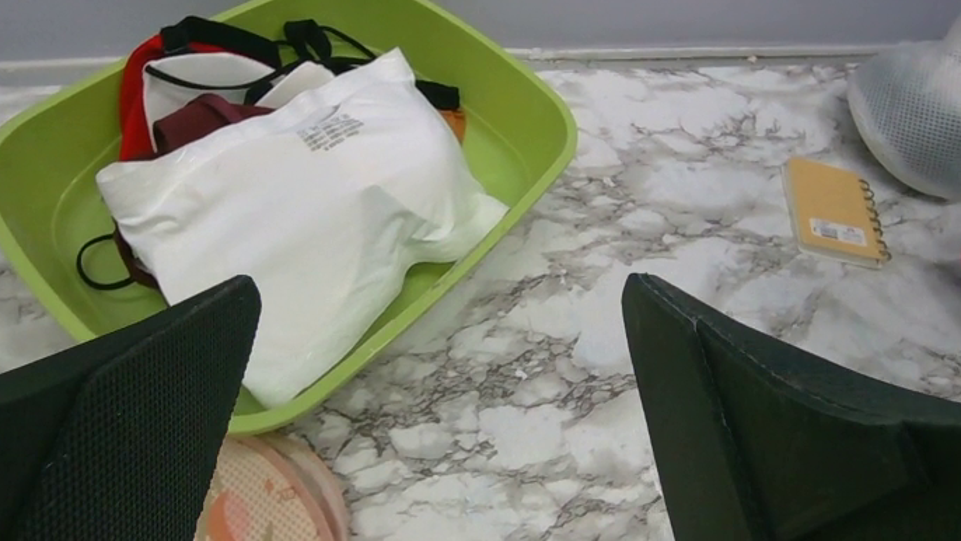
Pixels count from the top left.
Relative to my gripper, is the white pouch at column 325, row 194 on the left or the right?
left
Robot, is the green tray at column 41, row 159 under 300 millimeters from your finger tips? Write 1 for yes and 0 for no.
0
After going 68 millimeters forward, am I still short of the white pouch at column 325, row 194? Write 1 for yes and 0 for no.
1
